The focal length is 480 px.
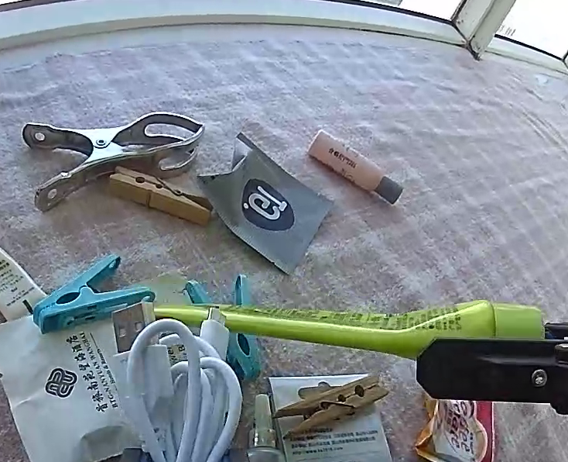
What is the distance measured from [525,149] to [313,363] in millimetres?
460

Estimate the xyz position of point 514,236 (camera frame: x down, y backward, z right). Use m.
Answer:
(-0.006, -0.392, 0.208)

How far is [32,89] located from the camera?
291 mm

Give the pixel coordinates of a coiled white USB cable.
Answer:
(187, 410)

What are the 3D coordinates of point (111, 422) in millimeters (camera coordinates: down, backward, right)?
(72, -160, -65)

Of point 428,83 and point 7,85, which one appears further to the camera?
point 428,83

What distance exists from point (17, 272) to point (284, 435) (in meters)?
0.144

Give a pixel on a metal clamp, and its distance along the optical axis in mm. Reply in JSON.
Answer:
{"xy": [118, 154], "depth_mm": 249}

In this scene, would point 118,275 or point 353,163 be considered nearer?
point 118,275

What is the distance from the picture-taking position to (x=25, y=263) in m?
0.205

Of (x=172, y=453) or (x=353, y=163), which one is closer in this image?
(x=172, y=453)

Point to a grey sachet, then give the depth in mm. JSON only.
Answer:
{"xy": [268, 208], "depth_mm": 281}

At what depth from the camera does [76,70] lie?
1.044 feet

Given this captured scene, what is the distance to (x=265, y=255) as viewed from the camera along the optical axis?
10.16 inches

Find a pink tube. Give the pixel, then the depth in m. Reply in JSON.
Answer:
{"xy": [354, 166], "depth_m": 0.326}

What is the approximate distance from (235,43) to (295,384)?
1.068 feet

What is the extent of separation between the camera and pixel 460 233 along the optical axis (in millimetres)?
353

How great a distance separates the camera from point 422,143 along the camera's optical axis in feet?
1.383

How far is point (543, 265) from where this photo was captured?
1.264 ft

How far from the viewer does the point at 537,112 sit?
688 mm

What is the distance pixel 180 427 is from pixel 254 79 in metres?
0.326
